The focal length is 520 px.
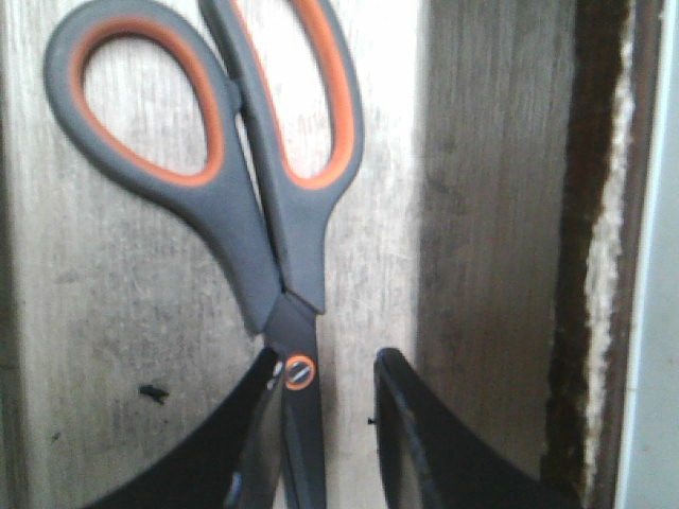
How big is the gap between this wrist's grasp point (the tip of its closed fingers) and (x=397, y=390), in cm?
2.0

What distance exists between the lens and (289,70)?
15.9cm

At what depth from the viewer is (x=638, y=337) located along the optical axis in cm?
10.6

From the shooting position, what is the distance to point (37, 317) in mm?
137

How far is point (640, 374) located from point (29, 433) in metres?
0.149

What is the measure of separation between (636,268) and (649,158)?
2.2cm

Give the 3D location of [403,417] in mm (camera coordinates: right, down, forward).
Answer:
(11, 32, 95)

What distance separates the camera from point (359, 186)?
0.173 metres

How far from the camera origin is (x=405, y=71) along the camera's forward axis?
0.578 ft

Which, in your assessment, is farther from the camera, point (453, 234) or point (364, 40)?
point (453, 234)

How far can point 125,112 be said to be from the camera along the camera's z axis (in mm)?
140

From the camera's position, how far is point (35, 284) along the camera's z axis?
13.5cm

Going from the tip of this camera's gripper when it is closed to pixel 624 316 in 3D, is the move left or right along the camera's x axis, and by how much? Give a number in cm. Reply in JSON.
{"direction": "right", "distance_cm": 5.6}

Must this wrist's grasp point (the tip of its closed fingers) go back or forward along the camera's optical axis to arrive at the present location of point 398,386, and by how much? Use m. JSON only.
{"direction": "back", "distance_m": 0.017}

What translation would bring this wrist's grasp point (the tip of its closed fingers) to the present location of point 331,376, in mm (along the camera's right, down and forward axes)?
(-5, 13, 58)

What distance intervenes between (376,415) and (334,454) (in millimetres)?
62

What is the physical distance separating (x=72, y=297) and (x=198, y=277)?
0.108 ft

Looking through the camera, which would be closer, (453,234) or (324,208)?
(324,208)

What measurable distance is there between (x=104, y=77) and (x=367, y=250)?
0.306ft

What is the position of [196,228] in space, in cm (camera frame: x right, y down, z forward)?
(-4.2, -0.4, 15.0)

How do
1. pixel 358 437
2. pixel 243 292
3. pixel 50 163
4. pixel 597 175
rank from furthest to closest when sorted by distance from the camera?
pixel 358 437 → pixel 243 292 → pixel 50 163 → pixel 597 175

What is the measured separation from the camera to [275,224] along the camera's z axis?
0.157 m

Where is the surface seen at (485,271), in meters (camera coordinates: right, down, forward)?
(0.054, 0.011, 0.198)

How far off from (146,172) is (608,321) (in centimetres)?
11.7

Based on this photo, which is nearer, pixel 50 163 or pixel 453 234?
pixel 50 163

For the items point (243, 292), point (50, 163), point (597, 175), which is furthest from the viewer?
point (243, 292)

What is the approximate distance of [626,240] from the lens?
0.104 meters
